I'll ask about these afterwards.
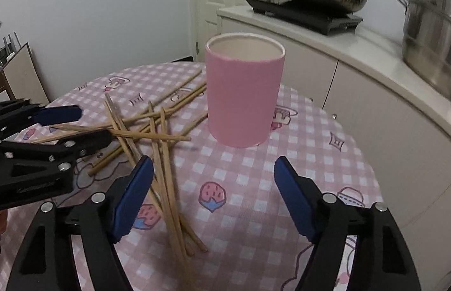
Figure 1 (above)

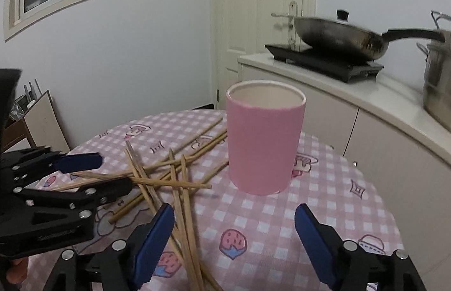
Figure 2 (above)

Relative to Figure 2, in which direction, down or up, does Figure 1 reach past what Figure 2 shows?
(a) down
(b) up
(a) down
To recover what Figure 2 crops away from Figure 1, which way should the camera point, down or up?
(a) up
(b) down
(b) down
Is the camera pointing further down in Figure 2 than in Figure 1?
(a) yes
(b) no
(b) no
